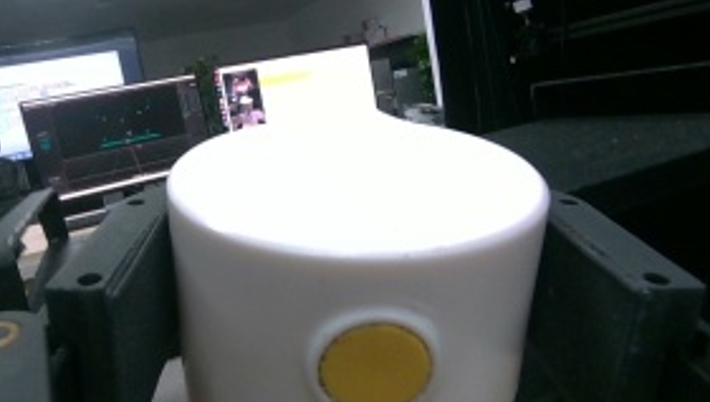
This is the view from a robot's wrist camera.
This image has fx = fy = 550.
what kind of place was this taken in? It looks like an indoor office or lab workspace with computer screens.
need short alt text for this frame White cylindrical object between dark gripper jaws
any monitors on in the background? Yes, several are lit.
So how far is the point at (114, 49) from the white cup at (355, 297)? 4.73 m
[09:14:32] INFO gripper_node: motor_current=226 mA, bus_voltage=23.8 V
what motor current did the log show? 226 mA
